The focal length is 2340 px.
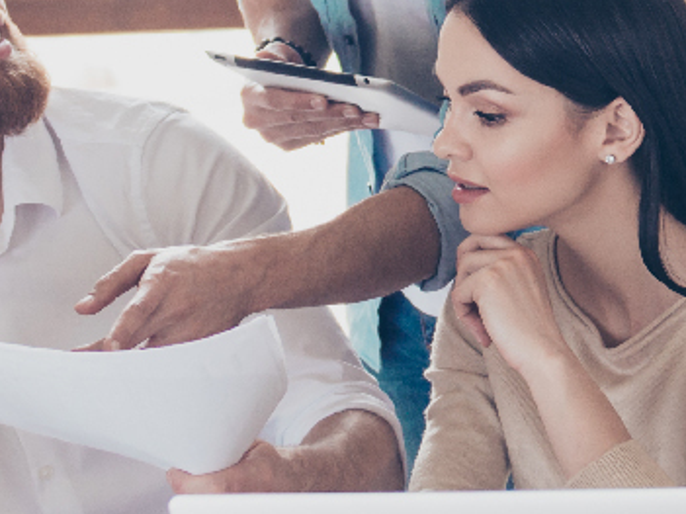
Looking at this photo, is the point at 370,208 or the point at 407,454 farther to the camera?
the point at 407,454

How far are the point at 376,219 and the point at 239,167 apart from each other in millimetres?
208

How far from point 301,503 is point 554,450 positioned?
48 cm

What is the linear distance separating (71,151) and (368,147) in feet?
1.13

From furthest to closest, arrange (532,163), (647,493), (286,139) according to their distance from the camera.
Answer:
(286,139) → (532,163) → (647,493)

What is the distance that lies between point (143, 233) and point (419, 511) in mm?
883

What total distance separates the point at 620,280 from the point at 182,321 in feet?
1.14

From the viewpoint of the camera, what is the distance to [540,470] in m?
1.80

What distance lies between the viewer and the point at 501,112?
1816 mm

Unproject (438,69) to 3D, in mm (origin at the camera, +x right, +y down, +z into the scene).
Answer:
(77, -149, 1852)

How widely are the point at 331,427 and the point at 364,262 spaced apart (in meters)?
0.14

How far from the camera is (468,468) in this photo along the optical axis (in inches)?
72.2

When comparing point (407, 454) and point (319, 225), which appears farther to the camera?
point (407, 454)

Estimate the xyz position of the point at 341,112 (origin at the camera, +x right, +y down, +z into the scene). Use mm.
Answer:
(-1, -131, 2119)

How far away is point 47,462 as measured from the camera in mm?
2117

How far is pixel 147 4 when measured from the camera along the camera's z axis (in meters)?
3.33

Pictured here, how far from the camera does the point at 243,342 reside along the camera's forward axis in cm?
151

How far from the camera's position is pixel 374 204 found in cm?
202

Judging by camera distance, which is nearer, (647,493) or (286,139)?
(647,493)

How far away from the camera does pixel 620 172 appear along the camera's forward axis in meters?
1.83

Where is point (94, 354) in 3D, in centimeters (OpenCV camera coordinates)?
(-16, 6, 149)

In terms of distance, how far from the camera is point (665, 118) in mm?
1804

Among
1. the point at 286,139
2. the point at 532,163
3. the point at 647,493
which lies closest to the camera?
the point at 647,493
